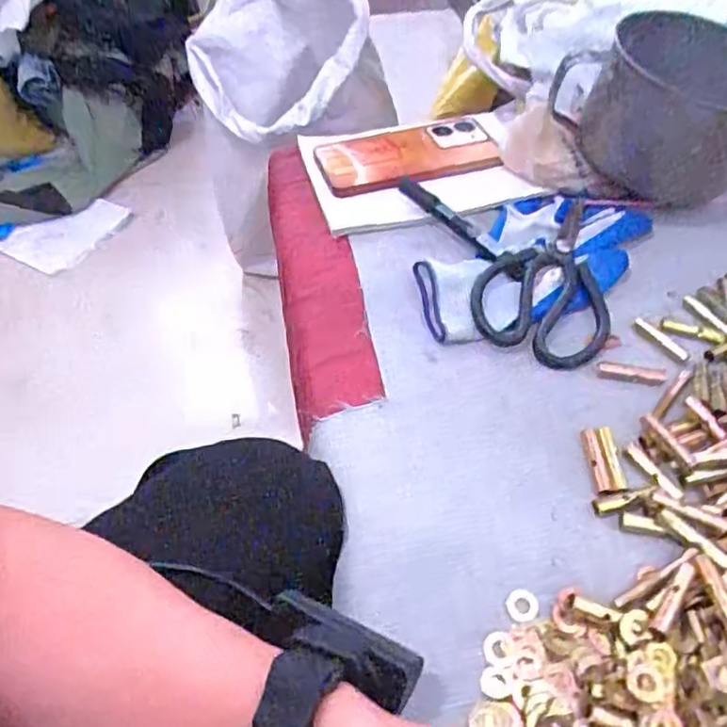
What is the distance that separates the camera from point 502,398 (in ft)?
1.439

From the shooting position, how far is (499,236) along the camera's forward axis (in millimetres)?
525

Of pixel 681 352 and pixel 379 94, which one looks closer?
pixel 681 352

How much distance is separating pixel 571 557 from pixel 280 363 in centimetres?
80.3

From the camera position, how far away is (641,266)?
0.501 meters

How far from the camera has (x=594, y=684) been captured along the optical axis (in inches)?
12.66

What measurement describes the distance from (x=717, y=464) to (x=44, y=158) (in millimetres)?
1182

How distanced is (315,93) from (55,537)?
0.721 meters

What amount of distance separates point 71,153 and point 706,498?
1.178 meters

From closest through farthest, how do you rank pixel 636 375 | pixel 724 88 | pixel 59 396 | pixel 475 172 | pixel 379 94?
1. pixel 636 375
2. pixel 724 88
3. pixel 475 172
4. pixel 379 94
5. pixel 59 396

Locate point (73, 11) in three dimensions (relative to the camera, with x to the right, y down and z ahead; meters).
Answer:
(-0.445, -0.541, 1.030)

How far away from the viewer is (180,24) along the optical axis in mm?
1130

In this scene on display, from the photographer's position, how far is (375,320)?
1.603ft

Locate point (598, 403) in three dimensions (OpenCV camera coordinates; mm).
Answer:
(152, 26, 434)

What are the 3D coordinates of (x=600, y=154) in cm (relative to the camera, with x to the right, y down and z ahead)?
(19.0, -16.8, 53.9)

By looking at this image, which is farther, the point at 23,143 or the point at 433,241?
the point at 23,143

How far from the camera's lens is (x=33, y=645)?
0.271 m

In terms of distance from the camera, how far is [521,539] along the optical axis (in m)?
0.378

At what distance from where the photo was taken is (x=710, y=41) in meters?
0.485

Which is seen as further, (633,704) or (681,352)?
(681,352)

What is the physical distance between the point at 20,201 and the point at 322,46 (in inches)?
25.01

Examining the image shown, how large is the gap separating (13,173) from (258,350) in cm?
54.2

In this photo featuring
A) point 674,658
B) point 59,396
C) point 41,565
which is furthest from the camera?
point 59,396
